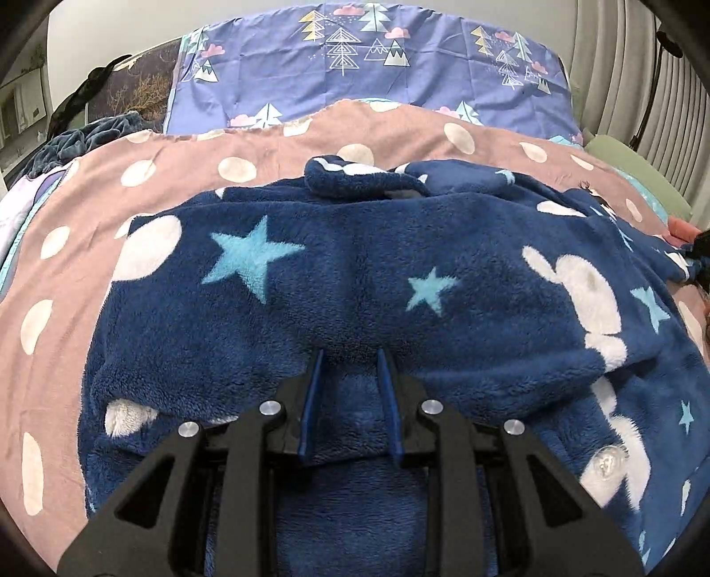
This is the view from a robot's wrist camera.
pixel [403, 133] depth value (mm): 410
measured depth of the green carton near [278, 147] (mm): Not found.
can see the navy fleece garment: Yes.
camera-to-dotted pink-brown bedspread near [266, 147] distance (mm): 451
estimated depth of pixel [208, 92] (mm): 571
